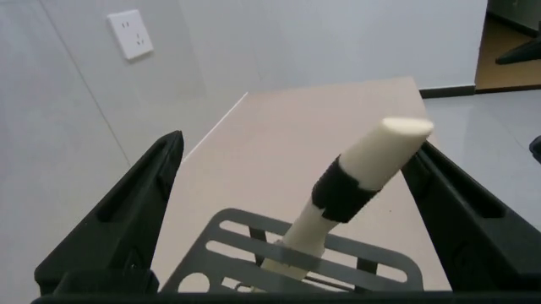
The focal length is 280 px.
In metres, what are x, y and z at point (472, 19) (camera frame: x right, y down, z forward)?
(1.423, -0.954, 1.918)

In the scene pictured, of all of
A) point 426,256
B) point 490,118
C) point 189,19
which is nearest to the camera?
point 426,256

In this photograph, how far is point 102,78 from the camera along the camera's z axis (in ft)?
1.70

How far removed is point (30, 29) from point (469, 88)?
265.6 cm

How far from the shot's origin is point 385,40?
78.18 inches

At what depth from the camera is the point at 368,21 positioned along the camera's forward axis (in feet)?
6.26

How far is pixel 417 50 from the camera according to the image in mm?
2031

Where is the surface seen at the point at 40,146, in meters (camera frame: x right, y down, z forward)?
(-0.354, -0.013, 0.424)

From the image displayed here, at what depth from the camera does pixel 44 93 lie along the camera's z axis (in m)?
0.43

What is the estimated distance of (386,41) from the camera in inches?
78.33

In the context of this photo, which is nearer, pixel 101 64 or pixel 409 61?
pixel 101 64

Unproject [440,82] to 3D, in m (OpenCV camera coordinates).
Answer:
(1.357, -0.575, 2.170)

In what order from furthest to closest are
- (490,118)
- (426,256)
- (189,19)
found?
(490,118) → (189,19) → (426,256)

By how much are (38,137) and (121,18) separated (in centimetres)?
28.0

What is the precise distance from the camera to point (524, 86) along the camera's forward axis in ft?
6.81

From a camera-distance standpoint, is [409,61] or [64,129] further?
[409,61]

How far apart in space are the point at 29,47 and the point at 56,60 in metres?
0.04

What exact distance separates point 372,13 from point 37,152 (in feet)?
6.72

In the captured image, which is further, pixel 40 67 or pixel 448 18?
pixel 448 18

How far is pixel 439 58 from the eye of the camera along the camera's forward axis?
207.0 centimetres

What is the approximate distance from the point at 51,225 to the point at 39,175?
0.263 feet

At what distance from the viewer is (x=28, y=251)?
15.71 inches

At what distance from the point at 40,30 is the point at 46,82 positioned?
75mm
